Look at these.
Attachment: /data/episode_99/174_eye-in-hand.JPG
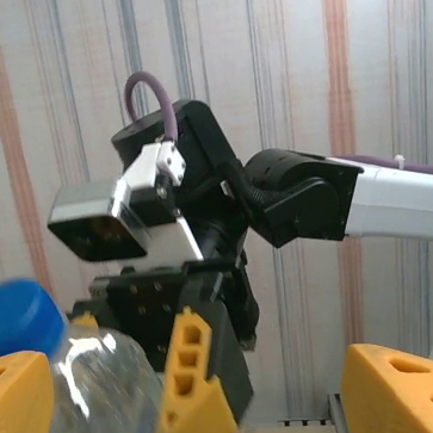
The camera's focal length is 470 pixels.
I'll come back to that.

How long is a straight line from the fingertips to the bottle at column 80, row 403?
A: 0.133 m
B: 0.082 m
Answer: B
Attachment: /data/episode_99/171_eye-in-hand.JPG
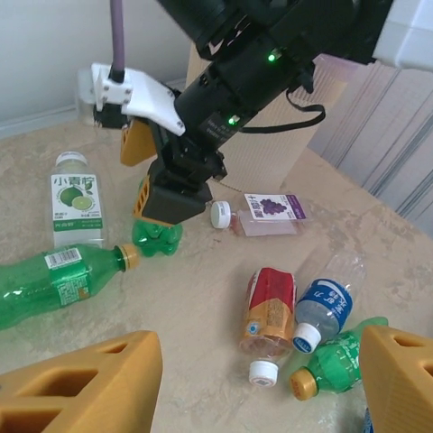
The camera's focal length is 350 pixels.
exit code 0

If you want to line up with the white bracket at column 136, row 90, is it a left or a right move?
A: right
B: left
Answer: B
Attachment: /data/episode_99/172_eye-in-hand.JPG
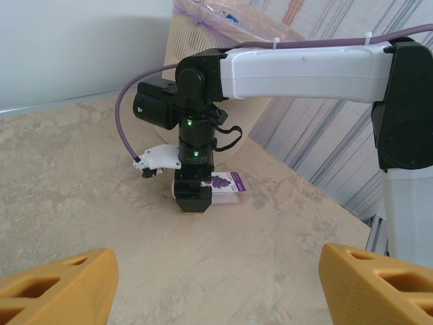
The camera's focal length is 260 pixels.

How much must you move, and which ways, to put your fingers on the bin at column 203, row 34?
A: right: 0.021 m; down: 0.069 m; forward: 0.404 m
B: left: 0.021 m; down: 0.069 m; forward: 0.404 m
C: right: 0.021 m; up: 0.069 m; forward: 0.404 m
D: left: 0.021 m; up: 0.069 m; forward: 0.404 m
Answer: D
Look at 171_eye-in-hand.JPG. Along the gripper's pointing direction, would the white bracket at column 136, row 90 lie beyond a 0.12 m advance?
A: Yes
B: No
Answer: A
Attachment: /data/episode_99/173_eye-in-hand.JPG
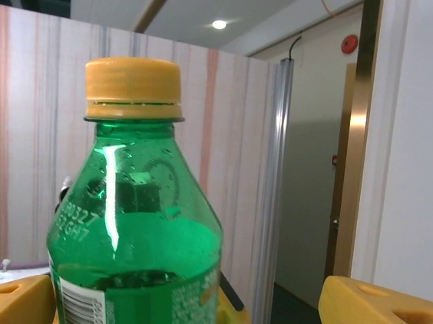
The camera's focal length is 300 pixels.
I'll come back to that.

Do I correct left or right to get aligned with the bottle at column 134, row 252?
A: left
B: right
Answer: A
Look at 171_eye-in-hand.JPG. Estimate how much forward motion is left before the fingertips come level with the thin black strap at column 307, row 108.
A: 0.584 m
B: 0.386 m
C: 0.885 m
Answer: B
